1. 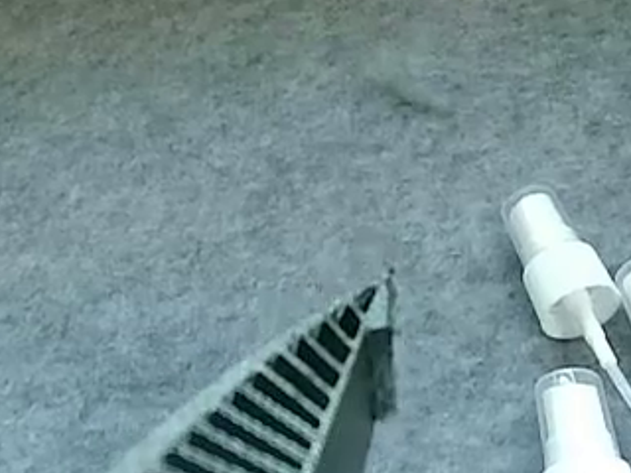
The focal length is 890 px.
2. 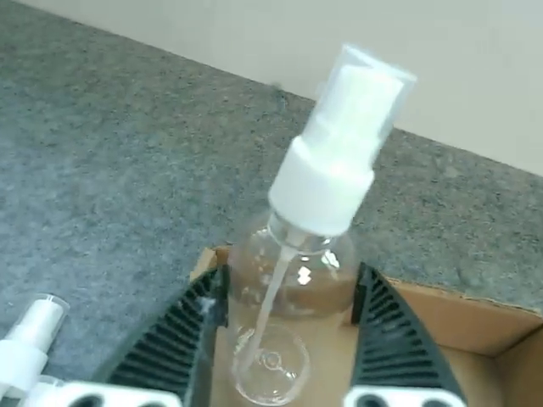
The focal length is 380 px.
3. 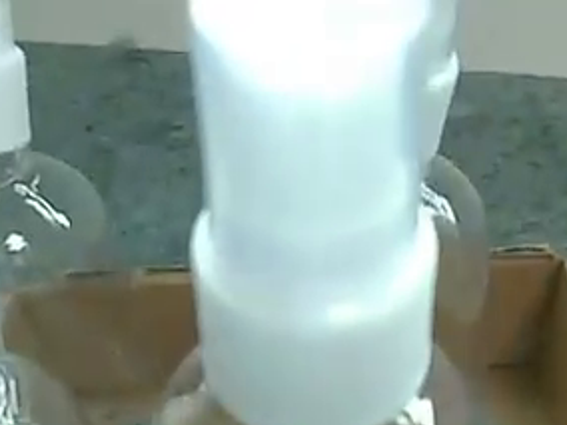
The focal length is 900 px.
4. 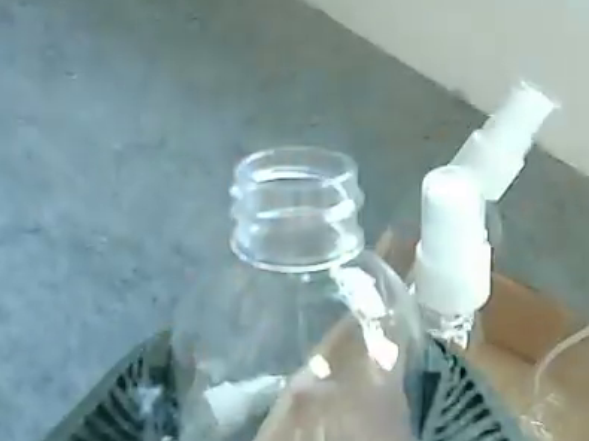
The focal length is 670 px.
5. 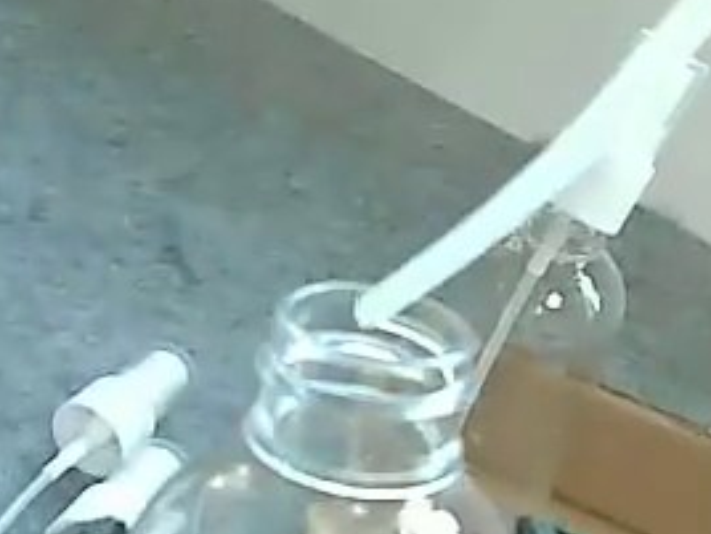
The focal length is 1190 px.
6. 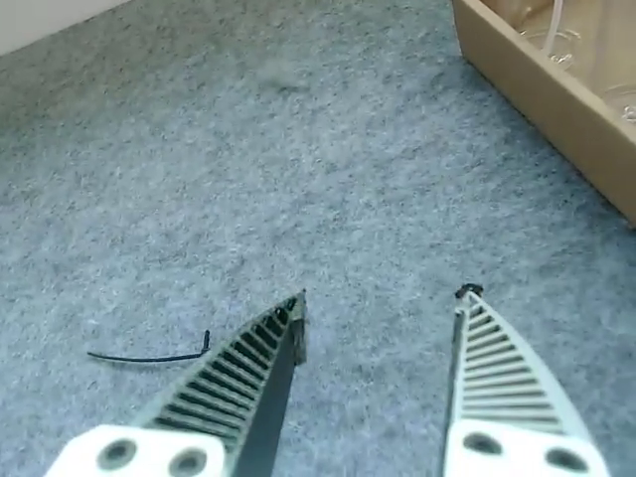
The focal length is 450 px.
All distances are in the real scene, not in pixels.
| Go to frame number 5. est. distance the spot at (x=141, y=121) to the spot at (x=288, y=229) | 0.085 meters |
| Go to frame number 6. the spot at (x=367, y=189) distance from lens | 0.227 meters |
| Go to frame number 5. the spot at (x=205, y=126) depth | 0.484 meters |
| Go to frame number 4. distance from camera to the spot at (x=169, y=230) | 0.352 meters |
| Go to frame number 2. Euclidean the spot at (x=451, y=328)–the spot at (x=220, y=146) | 0.194 meters |
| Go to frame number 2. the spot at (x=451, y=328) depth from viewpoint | 0.177 meters |
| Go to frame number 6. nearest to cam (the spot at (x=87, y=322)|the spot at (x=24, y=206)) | the spot at (x=87, y=322) |
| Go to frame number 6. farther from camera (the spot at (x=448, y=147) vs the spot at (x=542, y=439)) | the spot at (x=448, y=147) |
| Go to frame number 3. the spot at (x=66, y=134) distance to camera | 0.378 meters |
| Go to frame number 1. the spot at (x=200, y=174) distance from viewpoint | 0.325 meters |
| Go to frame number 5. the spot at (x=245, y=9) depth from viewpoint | 0.584 meters |
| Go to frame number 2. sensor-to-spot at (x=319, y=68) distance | 0.316 meters |
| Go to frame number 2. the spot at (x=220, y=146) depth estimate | 0.286 meters |
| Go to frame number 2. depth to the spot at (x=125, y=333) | 0.187 meters |
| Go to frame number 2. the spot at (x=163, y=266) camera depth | 0.213 meters |
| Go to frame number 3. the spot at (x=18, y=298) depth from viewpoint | 0.186 meters |
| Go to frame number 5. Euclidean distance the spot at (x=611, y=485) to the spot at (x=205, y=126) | 0.231 meters |
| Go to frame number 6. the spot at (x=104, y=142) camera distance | 0.328 meters |
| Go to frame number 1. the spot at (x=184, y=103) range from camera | 0.351 meters |
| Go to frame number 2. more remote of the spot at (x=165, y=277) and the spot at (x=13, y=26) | the spot at (x=13, y=26) |
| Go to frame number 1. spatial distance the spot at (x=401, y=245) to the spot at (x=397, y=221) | 0.009 meters |
